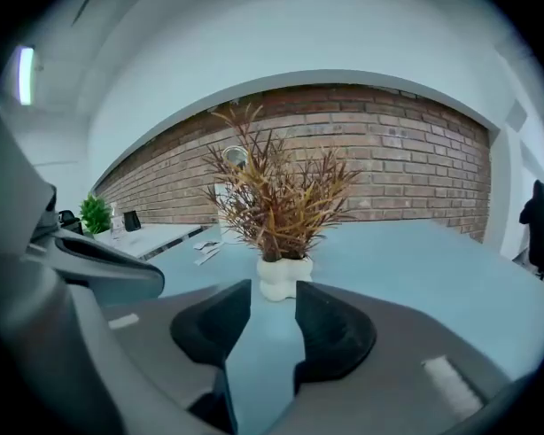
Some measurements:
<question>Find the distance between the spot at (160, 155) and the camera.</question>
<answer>75.7 cm</answer>
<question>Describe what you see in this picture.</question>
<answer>A spiky, brownish plant in a bumpy white pot stands on a pale blue surface, with dark gripper fingers in front of it. Behind it is a brick wall framed by white. A leafy green plant and some small items are off to the left, and a light glows at the upper left.</answer>
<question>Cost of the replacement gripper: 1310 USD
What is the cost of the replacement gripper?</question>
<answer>1310 USD</answer>
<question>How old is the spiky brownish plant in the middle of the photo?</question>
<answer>I can't tell the plant's age from a photo.</answer>
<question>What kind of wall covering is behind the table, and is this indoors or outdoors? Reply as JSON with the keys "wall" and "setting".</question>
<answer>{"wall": "brick, with white surfaces around it", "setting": "indoors"}</answer>
